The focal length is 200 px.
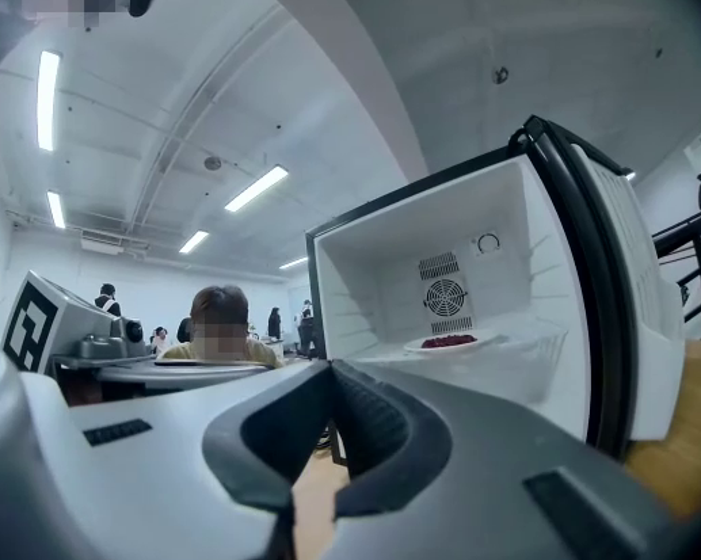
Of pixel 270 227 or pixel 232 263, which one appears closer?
pixel 270 227

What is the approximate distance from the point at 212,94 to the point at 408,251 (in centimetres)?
255.6

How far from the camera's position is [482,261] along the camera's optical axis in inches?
15.80

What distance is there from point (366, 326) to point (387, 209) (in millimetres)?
269

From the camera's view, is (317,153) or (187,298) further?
(187,298)

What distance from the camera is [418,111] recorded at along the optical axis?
2126mm

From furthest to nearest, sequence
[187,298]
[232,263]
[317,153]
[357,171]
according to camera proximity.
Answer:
[232,263] > [187,298] > [357,171] > [317,153]

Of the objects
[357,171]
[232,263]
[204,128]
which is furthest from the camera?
[232,263]

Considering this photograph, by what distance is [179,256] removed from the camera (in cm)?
393.3

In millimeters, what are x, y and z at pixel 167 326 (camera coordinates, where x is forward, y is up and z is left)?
(3472, -1092, 3959)

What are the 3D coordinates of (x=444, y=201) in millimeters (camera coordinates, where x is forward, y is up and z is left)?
(291, 119, -147)

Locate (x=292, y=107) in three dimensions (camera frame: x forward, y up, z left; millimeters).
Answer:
(1934, 2083, 676)

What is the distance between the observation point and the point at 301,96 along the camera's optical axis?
1.828 meters

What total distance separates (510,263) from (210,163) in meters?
2.501

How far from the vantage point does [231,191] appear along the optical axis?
2995 mm

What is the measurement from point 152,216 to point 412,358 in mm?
4876

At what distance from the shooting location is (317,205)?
3867 millimetres

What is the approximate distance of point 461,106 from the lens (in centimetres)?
201.6

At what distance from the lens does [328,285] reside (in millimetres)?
383

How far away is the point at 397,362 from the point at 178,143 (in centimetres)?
319.5

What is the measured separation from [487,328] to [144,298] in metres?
5.484

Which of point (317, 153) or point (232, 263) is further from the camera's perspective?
point (232, 263)

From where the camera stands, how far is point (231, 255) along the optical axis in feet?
15.839
